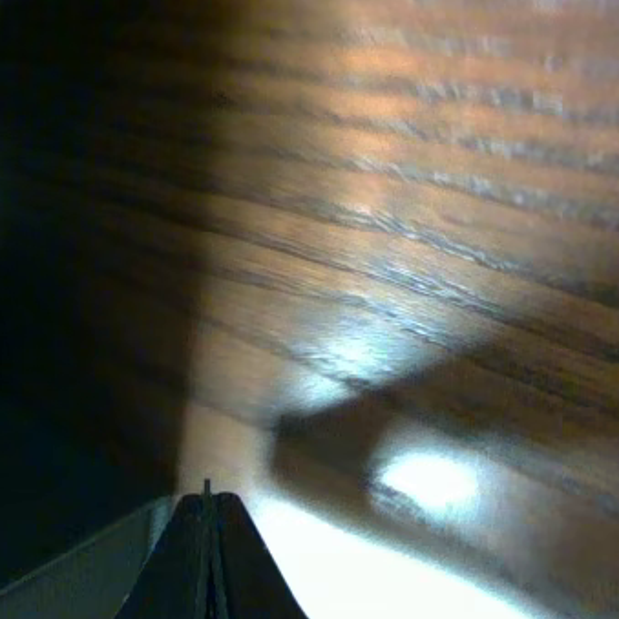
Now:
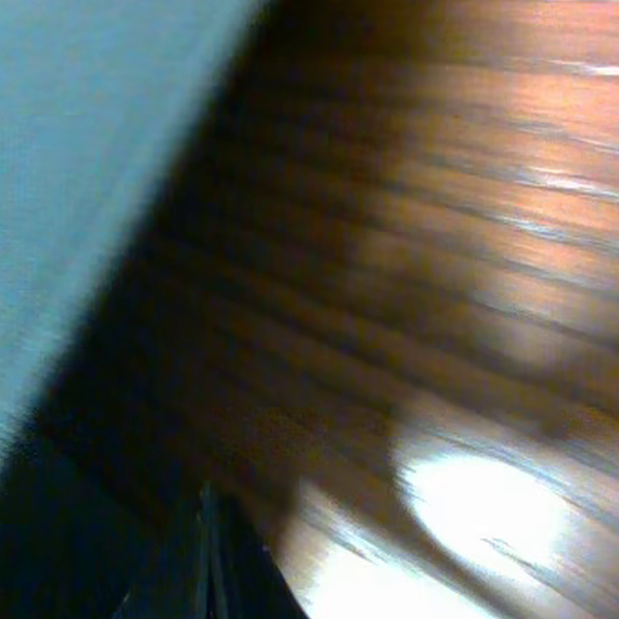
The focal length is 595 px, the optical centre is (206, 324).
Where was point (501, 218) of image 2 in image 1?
[320, 80]
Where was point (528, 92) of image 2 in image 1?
out of view
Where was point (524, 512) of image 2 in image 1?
[368, 349]
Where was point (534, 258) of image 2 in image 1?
[350, 113]
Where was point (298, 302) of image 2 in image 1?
[164, 195]
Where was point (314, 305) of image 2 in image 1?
[178, 195]
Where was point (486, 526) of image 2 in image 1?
[340, 370]
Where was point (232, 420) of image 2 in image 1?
[123, 321]
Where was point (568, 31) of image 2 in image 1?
out of view
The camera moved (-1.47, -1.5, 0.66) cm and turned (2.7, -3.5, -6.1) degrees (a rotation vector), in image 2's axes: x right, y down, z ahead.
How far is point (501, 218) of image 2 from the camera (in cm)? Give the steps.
Same point in image 1: (320, 80)
Lens distortion: small
Corrected for the turn = (320, 80) rotated by (-2.7, 3.5, 6.1) degrees = (380, 124)
Shift in x = 380 - 501 = -121 px
Pixels from centre = 380 - 206 = 174 px
Depth = (focal length * move right - pixels from centre * move ahead) / shift = (595 * (-1.47) - 174 * 0.66) / (-121) = (-874.65 - 114.84) / (-121) = -989.49 / (-121) = 8.2 cm
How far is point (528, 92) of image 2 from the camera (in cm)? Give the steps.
Same point in image 1: out of view, so can't triangulate
Depth: about 7.7 cm
